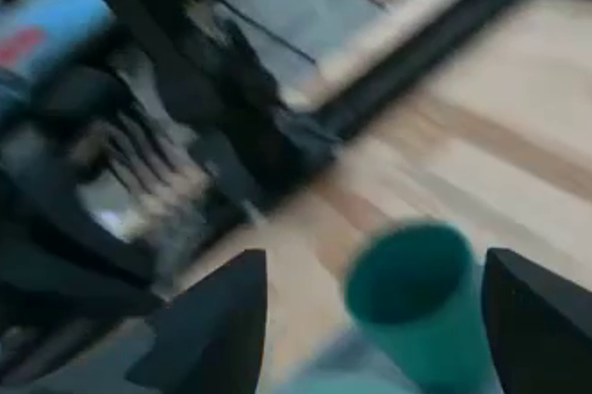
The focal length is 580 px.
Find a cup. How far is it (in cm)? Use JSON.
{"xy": [412, 300], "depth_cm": 38.2}
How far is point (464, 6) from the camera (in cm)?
68.7
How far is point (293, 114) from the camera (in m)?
0.655
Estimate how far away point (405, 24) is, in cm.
71.4
